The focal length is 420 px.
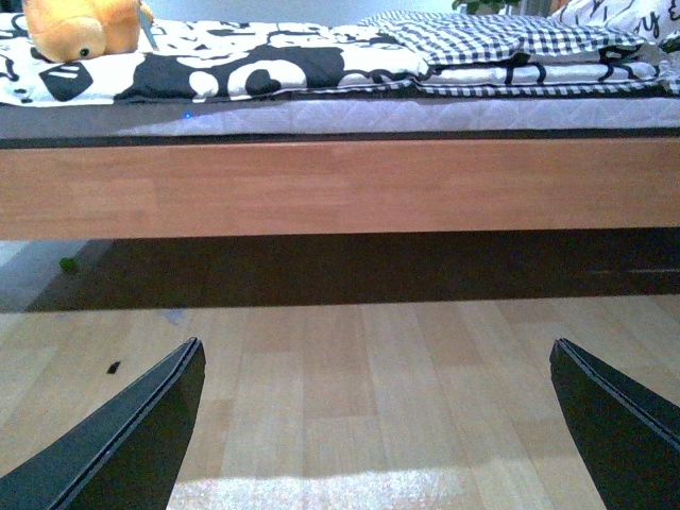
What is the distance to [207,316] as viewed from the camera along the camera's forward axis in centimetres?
95.9

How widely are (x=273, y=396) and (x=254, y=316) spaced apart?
0.241 meters

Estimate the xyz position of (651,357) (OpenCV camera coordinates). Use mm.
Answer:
(628, 197, 843)

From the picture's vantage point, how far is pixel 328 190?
0.714m

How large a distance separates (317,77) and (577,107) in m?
0.445

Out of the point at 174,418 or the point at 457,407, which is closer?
the point at 174,418

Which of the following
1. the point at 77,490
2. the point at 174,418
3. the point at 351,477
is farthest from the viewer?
the point at 351,477

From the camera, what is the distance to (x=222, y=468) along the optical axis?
63.7 centimetres

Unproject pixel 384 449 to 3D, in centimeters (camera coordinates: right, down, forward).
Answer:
(7.0, 30.1, 66.6)

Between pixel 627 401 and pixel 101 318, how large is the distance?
1062 millimetres

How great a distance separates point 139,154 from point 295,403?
49.3 centimetres

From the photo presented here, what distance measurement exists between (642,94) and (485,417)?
0.618 metres

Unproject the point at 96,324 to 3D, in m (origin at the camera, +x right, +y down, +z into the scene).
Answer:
(-0.542, 0.144, 0.933)

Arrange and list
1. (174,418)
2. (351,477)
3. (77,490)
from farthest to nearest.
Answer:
(351,477) → (174,418) → (77,490)

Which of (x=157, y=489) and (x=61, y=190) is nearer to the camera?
(x=157, y=489)

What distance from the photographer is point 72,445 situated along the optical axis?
0.068 metres

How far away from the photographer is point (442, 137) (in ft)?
2.351

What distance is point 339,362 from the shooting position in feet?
2.755

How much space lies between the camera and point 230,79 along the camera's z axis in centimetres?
66.0

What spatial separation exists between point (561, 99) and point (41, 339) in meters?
1.121

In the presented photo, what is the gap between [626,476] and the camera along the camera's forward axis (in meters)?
0.079

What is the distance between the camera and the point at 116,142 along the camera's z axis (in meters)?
0.685
